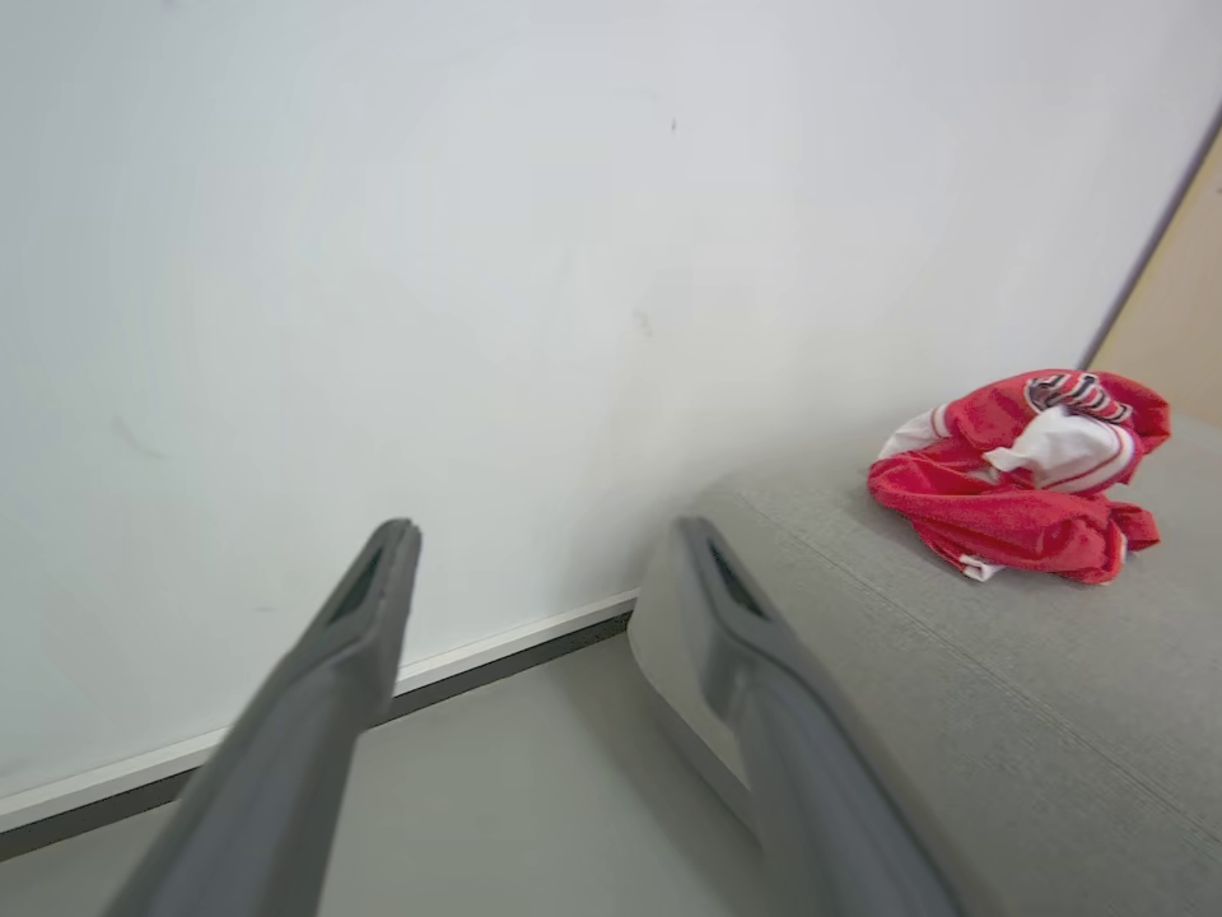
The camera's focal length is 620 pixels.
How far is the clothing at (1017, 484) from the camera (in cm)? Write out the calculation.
Physical size ≈ 14.3 cm
Endpoints: (1016, 566), (1020, 375)
Size in the image = sqrt((1020 - 1016)^2 + (566 - 375)^2) = 191 px
Depth = focal length * physical size / size in the image = 620 * 14.3 / 191 = 46.4 cm
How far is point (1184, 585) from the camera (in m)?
0.433
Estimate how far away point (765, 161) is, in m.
0.564
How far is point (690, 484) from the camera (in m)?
0.758
